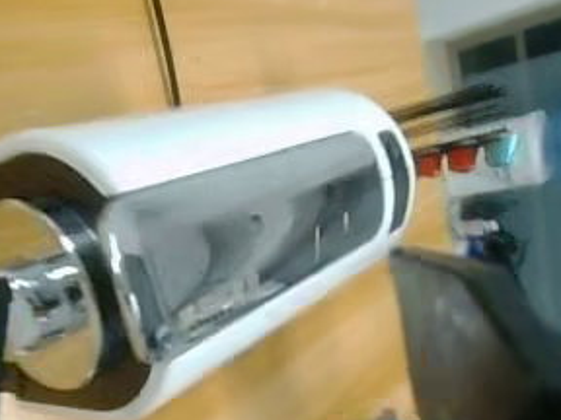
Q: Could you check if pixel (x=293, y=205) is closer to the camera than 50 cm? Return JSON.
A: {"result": true}
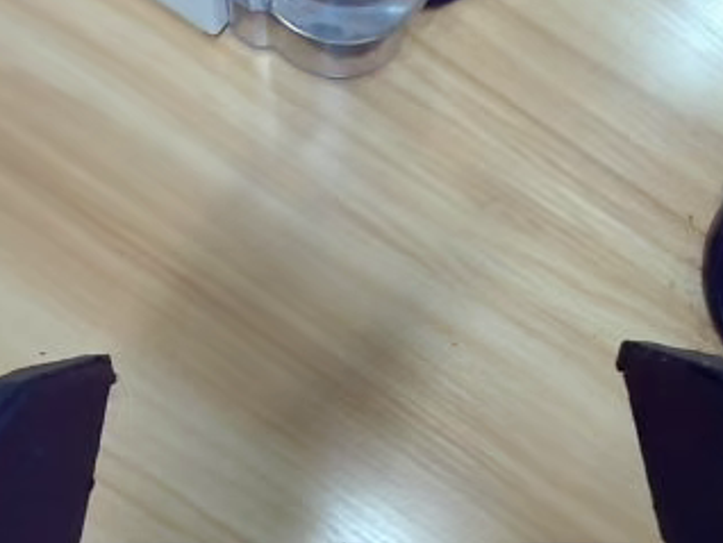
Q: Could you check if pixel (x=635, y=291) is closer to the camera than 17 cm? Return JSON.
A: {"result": false}
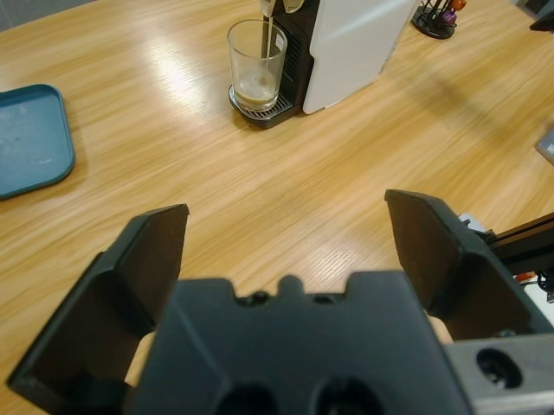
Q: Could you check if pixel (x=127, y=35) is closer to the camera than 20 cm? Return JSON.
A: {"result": false}
